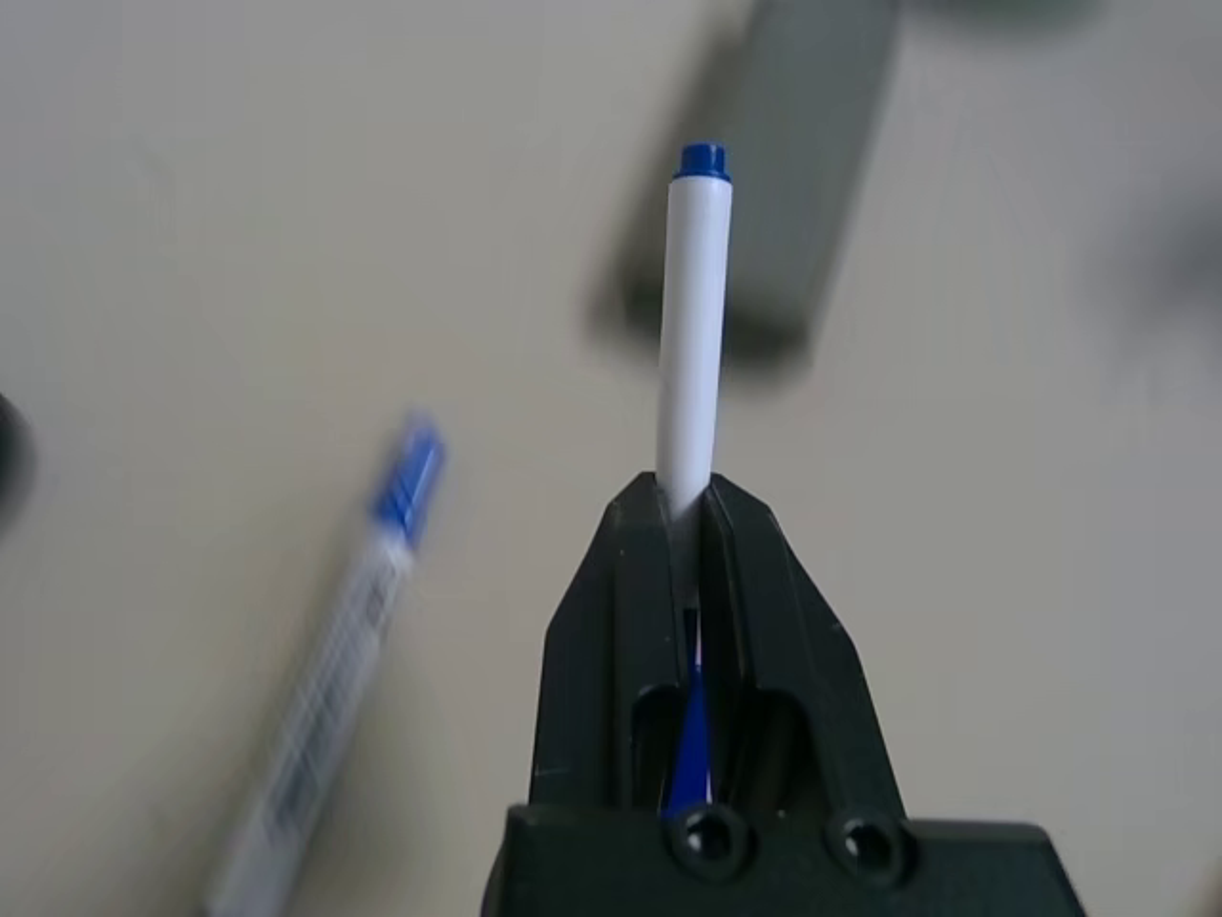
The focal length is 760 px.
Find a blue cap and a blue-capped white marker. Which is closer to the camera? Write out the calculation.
Blue cap: at (401, 507), depth ≈ 21.1 cm
Blue-capped white marker: at (273, 831), depth ≈ 18.4 cm
Depths: 18.4 < 21.1
Closer to the camera: blue-capped white marker
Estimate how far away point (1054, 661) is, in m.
0.222
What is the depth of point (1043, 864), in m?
0.059
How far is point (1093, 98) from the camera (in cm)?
30.8
